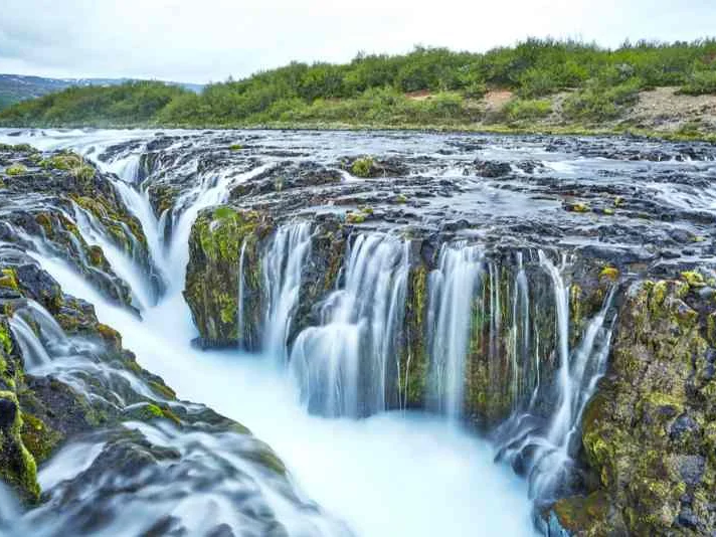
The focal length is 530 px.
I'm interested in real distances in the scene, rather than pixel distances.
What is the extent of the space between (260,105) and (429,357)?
4542cm

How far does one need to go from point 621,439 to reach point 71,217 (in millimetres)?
10378

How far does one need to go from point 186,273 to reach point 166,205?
4299 millimetres

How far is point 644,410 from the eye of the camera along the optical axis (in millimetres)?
5125

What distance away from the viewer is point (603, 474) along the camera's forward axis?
5210 millimetres

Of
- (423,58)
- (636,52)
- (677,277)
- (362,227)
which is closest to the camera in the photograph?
(677,277)

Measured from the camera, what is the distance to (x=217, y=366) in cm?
968

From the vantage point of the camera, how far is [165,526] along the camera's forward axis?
4588 millimetres

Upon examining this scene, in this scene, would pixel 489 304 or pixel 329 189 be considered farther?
pixel 329 189

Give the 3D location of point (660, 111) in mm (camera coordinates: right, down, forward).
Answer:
(16483, -8583, 28601)

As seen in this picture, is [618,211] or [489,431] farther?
[618,211]

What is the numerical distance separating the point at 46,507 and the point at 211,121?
47.2 metres

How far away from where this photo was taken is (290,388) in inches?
348

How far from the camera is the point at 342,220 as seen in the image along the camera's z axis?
31.2ft

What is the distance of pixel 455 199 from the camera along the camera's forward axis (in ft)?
37.4

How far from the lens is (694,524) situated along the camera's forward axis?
4.44 m

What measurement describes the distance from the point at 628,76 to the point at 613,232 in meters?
32.8

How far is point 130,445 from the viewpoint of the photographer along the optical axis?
17.0ft

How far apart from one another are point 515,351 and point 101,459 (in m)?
4.92

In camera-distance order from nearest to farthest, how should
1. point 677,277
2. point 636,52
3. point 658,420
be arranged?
1. point 658,420
2. point 677,277
3. point 636,52

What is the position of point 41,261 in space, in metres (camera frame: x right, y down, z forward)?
(-5.23, -0.11, 8.98)

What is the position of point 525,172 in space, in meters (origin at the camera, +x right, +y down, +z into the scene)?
(4.64, -2.66, 14.64)

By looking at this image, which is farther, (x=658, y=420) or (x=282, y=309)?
(x=282, y=309)
